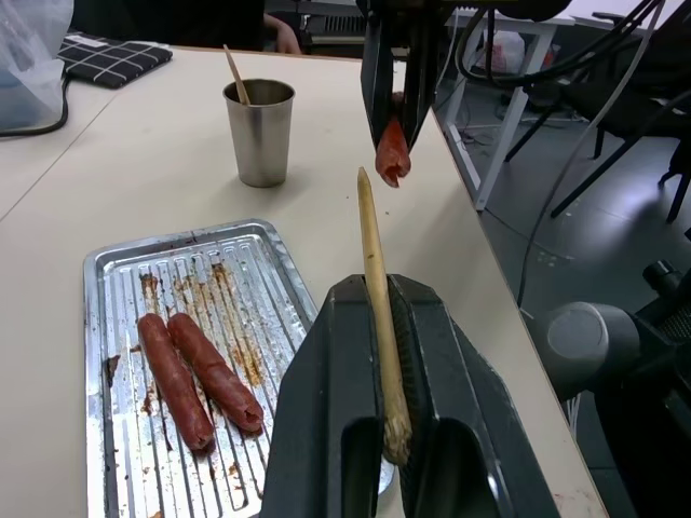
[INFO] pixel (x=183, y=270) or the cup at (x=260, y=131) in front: pixel (x=183, y=270)
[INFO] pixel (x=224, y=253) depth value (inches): 13
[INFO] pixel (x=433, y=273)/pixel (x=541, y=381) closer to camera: pixel (x=541, y=381)
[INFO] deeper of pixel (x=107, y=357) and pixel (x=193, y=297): pixel (x=193, y=297)
